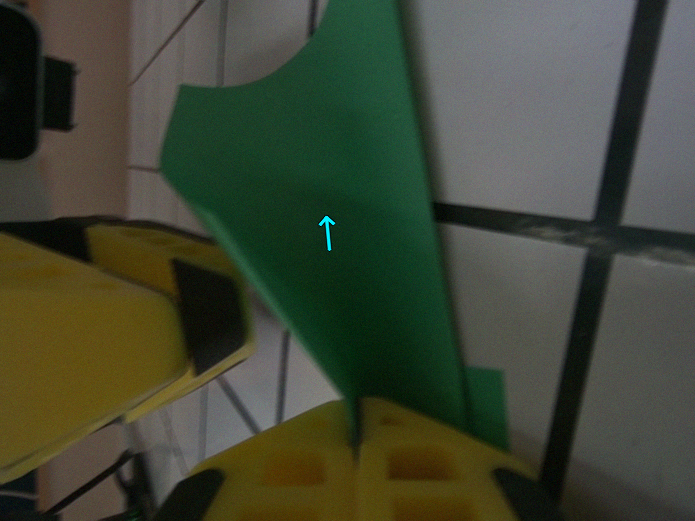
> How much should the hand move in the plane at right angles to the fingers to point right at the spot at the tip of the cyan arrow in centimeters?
0.7 cm left, 3.4 cm up
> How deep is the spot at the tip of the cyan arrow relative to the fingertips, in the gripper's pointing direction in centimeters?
approximately 3.5 cm
